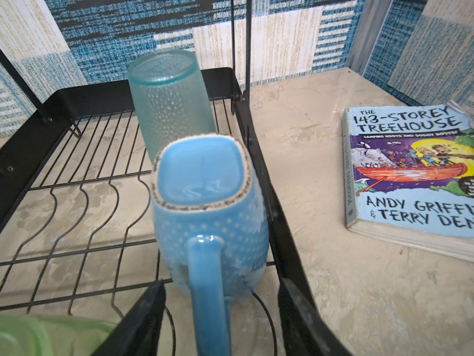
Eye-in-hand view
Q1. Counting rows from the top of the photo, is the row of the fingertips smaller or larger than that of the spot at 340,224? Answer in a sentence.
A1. The row number is larger for the fingertips.

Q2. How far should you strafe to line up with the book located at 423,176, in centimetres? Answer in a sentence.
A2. The TCP must translate sideways to align with the book located at 423,176, by 21.6 cm right.

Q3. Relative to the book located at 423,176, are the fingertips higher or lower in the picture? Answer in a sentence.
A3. The fingertips are lower in the picture.

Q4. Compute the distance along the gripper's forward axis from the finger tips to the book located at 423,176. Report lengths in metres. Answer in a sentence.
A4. Looking down the gripper's axis, the fingertips are behind the book located at 423,176 by 0.136 m.

